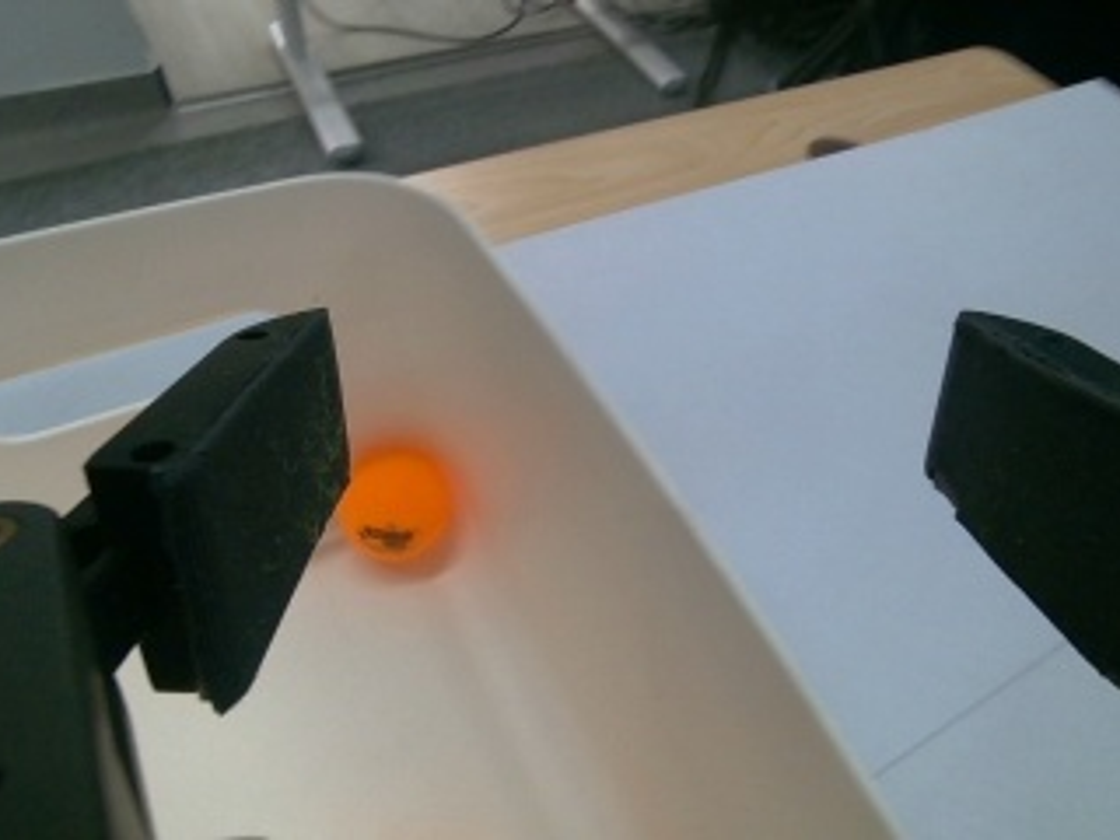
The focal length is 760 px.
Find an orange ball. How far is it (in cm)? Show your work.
Position in the image: (397, 498)
Opposite edges: (397, 449), (397, 565)
Size in the image = 565 - 449 = 116 px
Actual size ≈ 4.4 cm
Distance from the camera = focal length × actual size / size in the image = 760 × 4.4 / 116 = 28.8 cm
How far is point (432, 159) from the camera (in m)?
1.584
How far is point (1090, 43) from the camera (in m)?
1.286
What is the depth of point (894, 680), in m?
0.284
